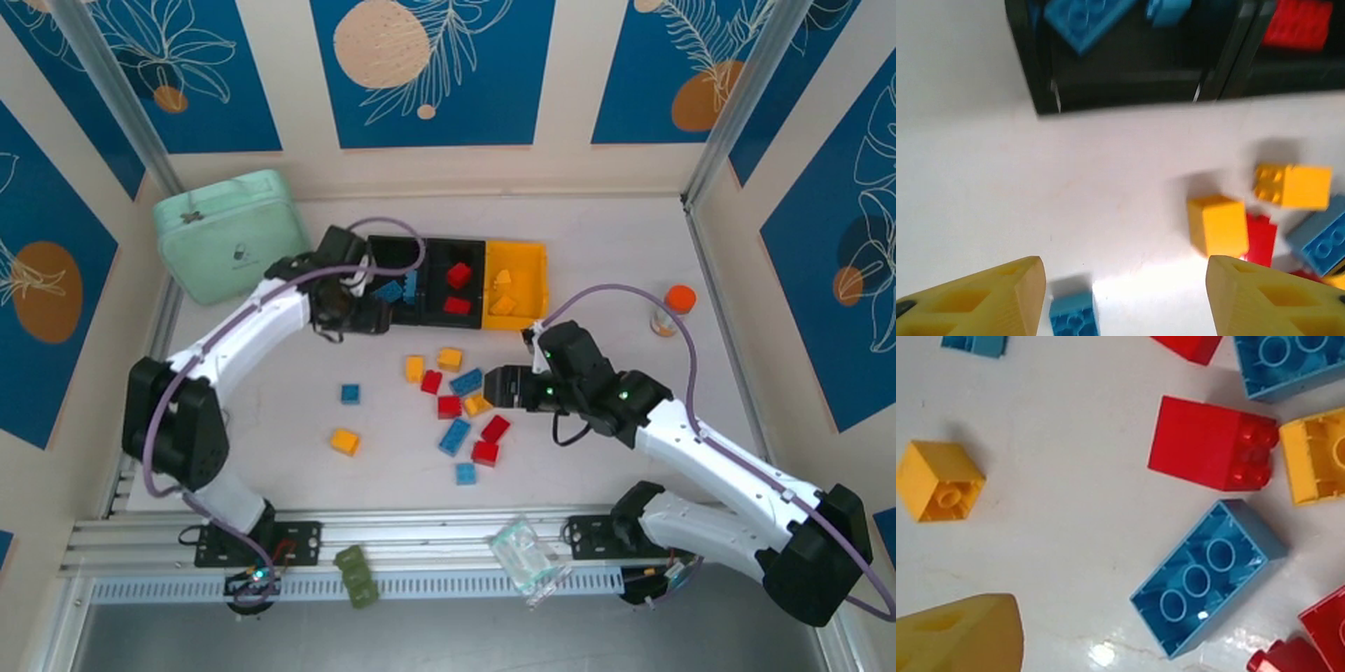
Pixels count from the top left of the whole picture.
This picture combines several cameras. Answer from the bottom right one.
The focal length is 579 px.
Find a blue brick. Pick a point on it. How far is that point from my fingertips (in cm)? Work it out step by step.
Where the fingertips would meet: pixel (1215, 624), depth ≈ 9.4 cm
Blue brick: pixel (1207, 577), depth ≈ 23.0 cm
Forward = object depth - fingertip depth = 23.0 - 9.4 = 13.6 cm
Right of the fingertips ≈ -0.1 cm
Down from the fingertips ≈ 3.0 cm
Total distance = sqrt(forward^2 + right^2 + down^2) = sqrt(13.6^2 + (-0.1)^2 + 3.0^2) = 13.9 cm
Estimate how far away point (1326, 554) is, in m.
0.227
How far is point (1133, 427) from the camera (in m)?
0.287
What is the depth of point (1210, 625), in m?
0.238
